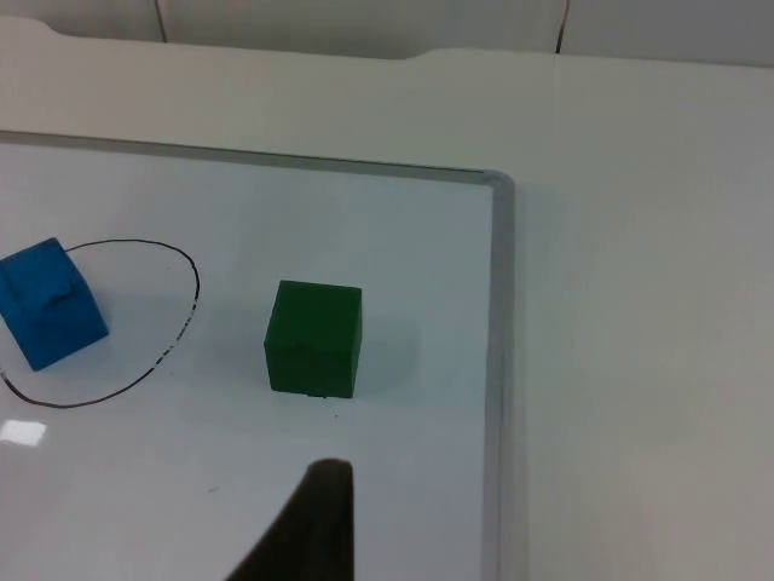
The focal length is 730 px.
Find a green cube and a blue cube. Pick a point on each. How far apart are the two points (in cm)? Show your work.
Green cube: pixel (316, 340), depth ≈ 41.1 cm
Blue cube: pixel (48, 304), depth ≈ 42.4 cm
Gap in the image plane ≈ 15.4 cm
Depth gap = 42.4 − 41.1 = 1.3 cm
Distance = √(gap in the image plane² + depth gap²) = √(15.4² + 1.3²) = 15.5 cm
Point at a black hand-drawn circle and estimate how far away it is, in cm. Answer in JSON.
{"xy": [134, 315], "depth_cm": 48.6}
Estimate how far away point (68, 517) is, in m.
0.394
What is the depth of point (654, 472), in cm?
41.7
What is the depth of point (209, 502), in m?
0.400
